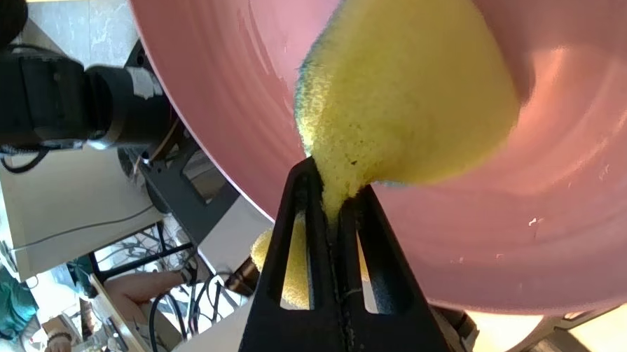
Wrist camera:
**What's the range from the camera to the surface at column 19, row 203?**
141 centimeters.

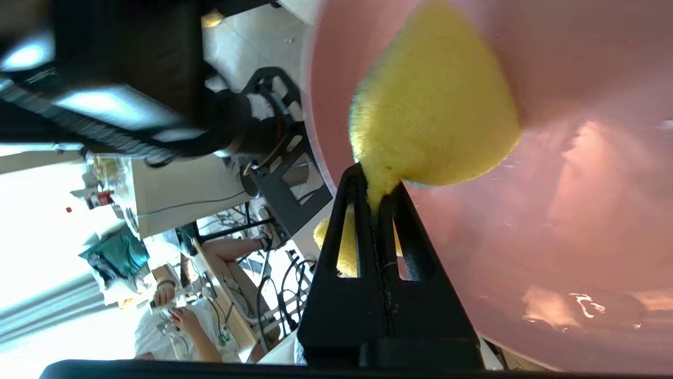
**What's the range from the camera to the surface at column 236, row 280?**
204 centimeters.

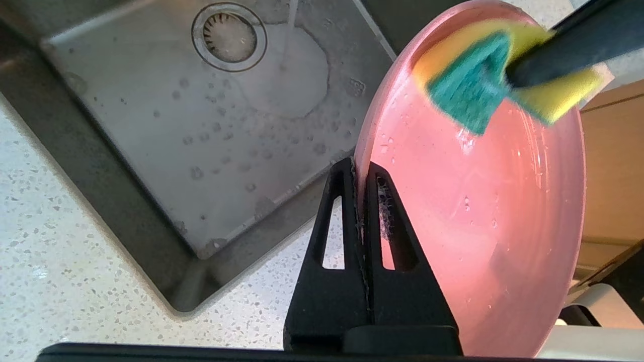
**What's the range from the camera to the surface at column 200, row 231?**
47 centimeters.

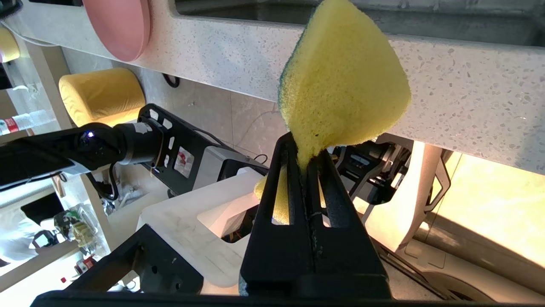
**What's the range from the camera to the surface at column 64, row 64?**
301 centimeters.

